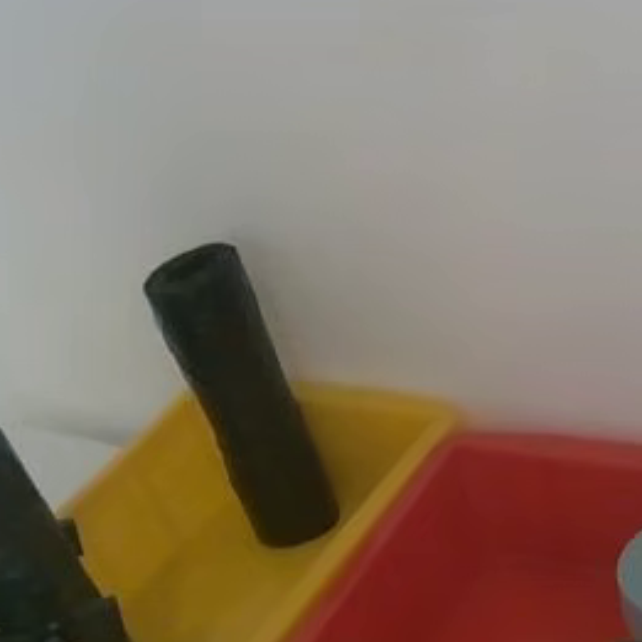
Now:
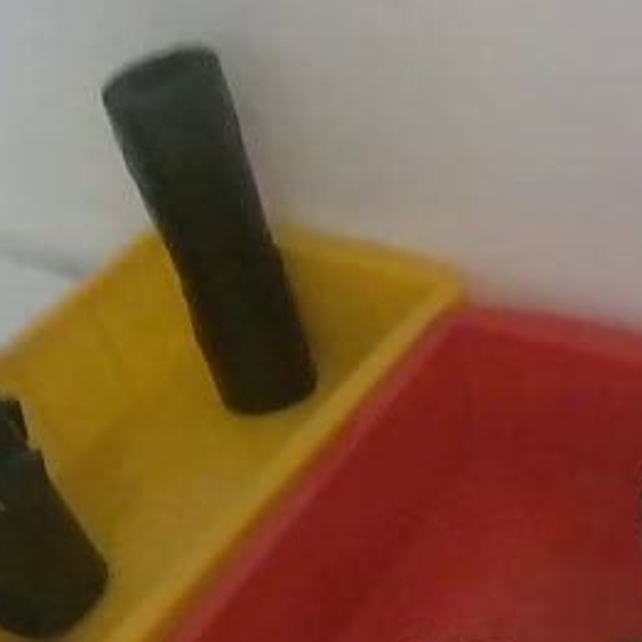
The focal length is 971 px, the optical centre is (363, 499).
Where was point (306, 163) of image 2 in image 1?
[315, 329]
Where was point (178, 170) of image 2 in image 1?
[210, 344]
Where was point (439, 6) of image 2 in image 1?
[413, 197]
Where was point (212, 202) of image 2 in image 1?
[240, 367]
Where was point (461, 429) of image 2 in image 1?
[467, 540]
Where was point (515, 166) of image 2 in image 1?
[488, 315]
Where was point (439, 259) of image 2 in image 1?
[435, 398]
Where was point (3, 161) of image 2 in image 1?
[53, 350]
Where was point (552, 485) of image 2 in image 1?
[551, 582]
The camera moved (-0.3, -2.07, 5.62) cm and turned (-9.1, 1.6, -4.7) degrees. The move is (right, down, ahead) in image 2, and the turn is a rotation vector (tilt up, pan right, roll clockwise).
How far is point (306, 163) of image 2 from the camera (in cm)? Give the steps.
In image 1: (315, 329)
Lens distortion: small
With the camera's turn undone = (315, 329) rotated by (9.1, -1.6, 4.7) degrees = (306, 159)
Shift in y = 159 - 163 = -4 px, too small to triangulate
Depth by eye ≈ 41.3 cm
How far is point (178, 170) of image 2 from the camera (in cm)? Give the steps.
In image 1: (210, 344)
Lens distortion: small
With the camera's turn undone = (210, 344) rotated by (9.1, -1.6, 4.7) degrees = (196, 165)
Shift in x = 196 - 178 = 18 px
Pixels from centre = 196 - 363 = -167 px
Depth = (focal length * move right - pixels from centre * move ahead) / shift = (971 * (-0.3) - (-167) * 5.62) / 18 = (-291.3 - (-938.54)) / 18 = 647.24 / 18 = 36.0 cm
